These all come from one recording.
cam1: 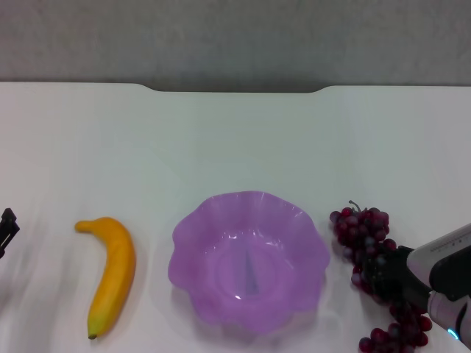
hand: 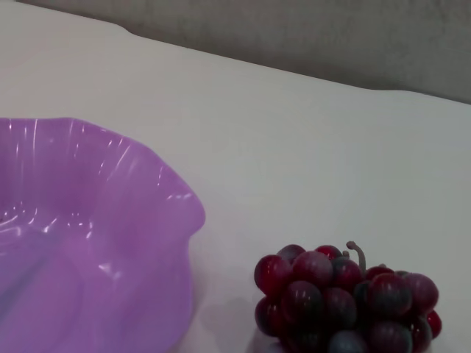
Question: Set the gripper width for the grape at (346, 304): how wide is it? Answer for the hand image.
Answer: approximately 14 mm

